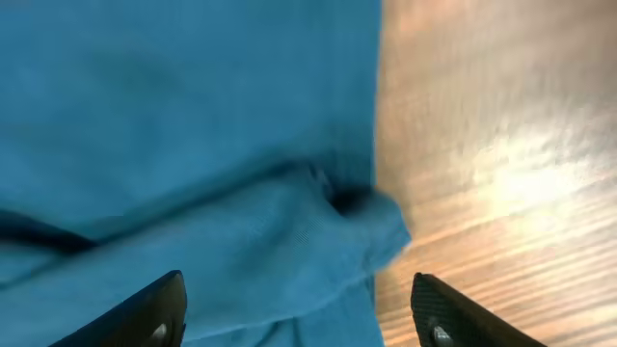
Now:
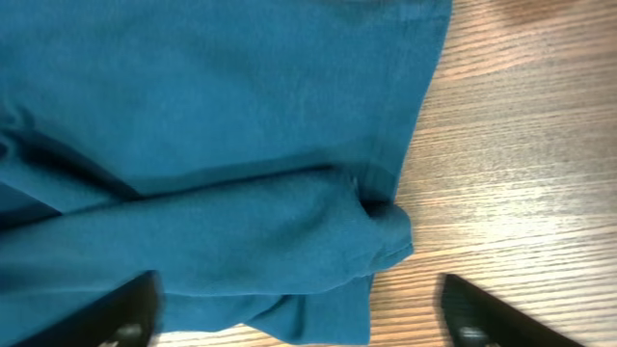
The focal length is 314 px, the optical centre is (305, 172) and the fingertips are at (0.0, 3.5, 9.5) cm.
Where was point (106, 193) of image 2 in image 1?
[49, 250]
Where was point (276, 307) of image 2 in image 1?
[270, 336]
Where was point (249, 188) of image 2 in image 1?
[202, 210]
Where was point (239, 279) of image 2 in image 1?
[220, 315]
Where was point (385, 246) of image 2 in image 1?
[373, 242]
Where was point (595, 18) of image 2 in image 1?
out of view
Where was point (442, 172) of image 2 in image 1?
[422, 140]
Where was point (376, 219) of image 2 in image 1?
[351, 216]
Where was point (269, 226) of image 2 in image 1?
[235, 249]
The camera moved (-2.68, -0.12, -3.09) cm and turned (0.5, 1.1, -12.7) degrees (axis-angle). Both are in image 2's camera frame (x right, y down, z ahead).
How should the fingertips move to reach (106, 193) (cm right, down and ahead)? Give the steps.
In image 1: (49, 250)
Lens distortion: small
With the camera's turn undone = (49, 250) rotated by (-0.5, -1.1, 12.7) degrees = (27, 194)
Disparity in x = 27 - 106 = -79 px
Pixels from centre = 27 - 305 = -278 px
Depth = (focal length · move right - pixels from centre · move ahead) / disparity = (314 · (-2.68) - (-278) · (-3.09)) / (-79) = (-841.52 - 859.02) / (-79) = -1700.54 / (-79) = 21.5 cm
Right of the camera ≈ -13.8 cm
Down from the camera ≈ 1.4 cm
Offset = (right, down, depth) - fingertips = (-13.8, 1.4, 21.5) - (0.0, 3.5, 9.5) = (-13.8, -2.1, 12.0) cm
Would the fingertips close on that exact spot? no
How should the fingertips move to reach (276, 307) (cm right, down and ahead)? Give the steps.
In image 1: (270, 336)
Lens distortion: small
With the camera's turn undone = (270, 336) rotated by (-0.5, -1.1, 12.7) degrees = (228, 328)
Disparity in x = 228 - 276 = -48 px
Pixels from centre = 228 - 305 = -77 px
Depth = (focal length · move right - pixels from centre · move ahead) / disparity = (314 · (-2.68) - (-77) · (-3.09)) / (-48) = (-841.52 - 237.93) / (-48) = -1079.45 / (-48) = 22.5 cm
Right of the camera = (x - centre x) · depth / focal length = (276 - 305) · 22.5 / 314 = -2.1 cm
Down from the camera = (y - centre y) · depth / focal length = (307 - 172) · 22.5 / 314 = 9.7 cm
Offset = (right, down, depth) - fingertips = (-2.1, 9.7, 22.5) - (0.0, 3.5, 9.5) = (-2.1, 6.2, 13.0) cm
Would the fingertips close on that exact spot? no
